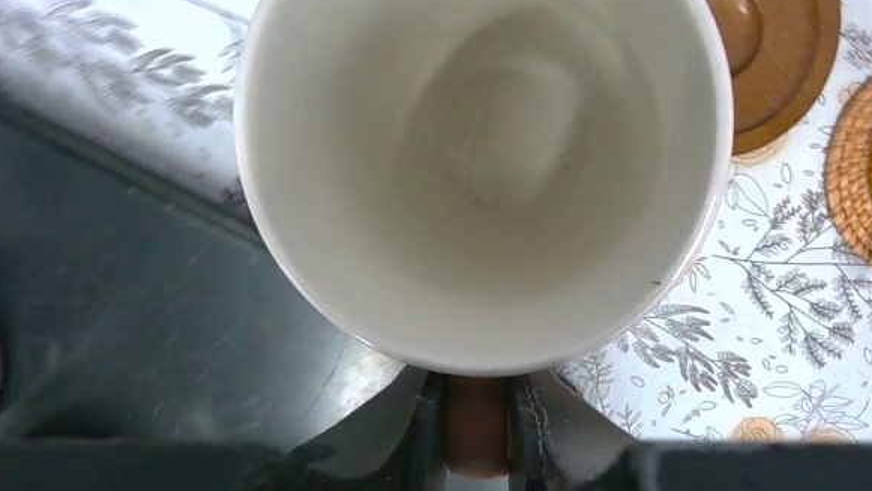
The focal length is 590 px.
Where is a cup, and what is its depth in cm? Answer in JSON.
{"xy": [484, 96], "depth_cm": 14.6}
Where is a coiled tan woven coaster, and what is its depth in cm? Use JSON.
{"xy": [860, 221], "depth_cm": 27.9}
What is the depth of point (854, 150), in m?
0.272
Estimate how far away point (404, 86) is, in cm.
13.3
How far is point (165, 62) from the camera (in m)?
0.243
